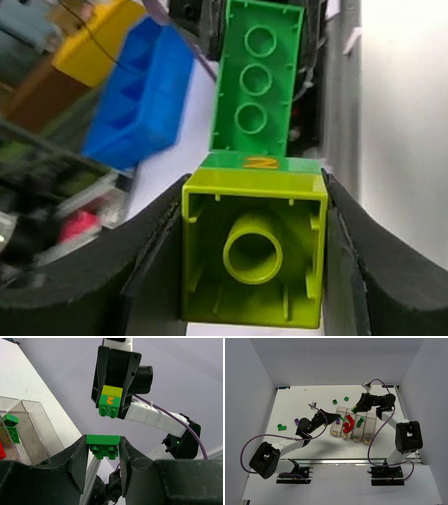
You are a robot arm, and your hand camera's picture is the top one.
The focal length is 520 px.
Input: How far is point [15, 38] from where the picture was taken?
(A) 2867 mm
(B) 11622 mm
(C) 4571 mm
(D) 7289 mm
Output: C
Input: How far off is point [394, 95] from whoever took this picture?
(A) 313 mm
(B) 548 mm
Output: B
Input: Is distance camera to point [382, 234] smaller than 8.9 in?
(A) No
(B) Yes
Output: B
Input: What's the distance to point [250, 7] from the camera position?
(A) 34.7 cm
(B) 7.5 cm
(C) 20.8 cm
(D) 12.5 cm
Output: C
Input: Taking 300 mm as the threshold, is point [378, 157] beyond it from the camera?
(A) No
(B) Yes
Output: B
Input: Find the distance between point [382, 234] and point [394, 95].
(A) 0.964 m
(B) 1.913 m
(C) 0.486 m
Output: C
